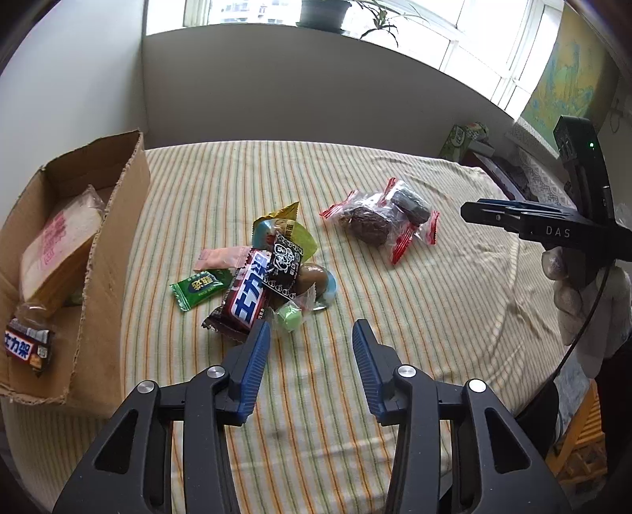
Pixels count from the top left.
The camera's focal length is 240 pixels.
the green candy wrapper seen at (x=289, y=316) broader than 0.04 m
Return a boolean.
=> false
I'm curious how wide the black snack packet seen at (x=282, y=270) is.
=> about 0.021 m
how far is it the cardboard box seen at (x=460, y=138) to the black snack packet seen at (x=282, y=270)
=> about 0.972 m
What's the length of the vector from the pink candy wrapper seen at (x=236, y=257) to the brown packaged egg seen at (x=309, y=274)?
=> about 0.054 m
